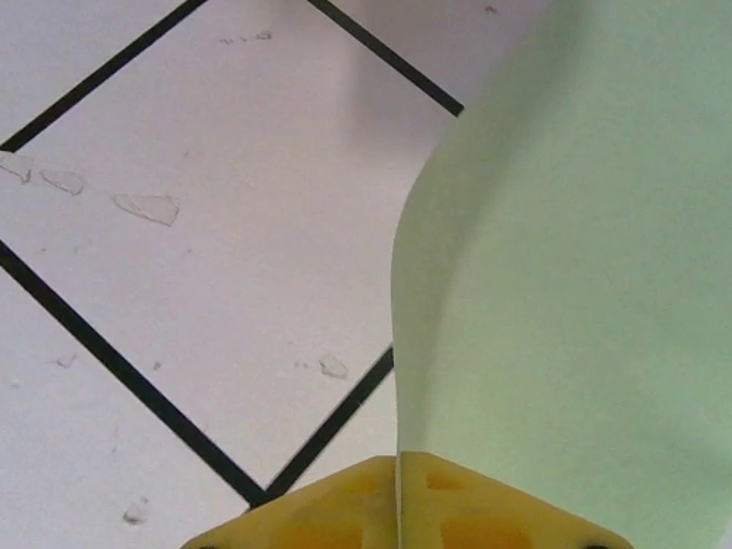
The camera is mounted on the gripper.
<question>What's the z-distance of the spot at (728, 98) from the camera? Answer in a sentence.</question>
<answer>The camera's distance to the spot at (728, 98) comes out to 0.154 m.</answer>
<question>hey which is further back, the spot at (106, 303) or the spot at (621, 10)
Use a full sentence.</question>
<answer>Comparing the spot at (106, 303) with the spot at (621, 10), the object at greater depth is the spot at (621, 10).</answer>
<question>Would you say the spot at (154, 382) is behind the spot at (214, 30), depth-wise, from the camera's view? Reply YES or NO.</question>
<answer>NO</answer>
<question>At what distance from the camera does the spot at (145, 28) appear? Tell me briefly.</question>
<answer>The scene depth at the spot at (145, 28) is 0.150 m.</answer>
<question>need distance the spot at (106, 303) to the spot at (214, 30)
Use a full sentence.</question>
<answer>A string stretched from the spot at (106, 303) to the spot at (214, 30) would measure 0.076 m.</answer>
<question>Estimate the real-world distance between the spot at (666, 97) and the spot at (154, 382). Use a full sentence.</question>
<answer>distance from the spot at (666, 97) to the spot at (154, 382) is roughly 0.148 m</answer>
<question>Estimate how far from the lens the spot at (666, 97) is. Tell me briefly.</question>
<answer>The spot at (666, 97) sits 0.153 m from the camera.</answer>
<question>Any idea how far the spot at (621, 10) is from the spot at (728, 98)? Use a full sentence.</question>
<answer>Measured in 3D, the distance from the spot at (621, 10) to the spot at (728, 98) is 0.039 m.</answer>
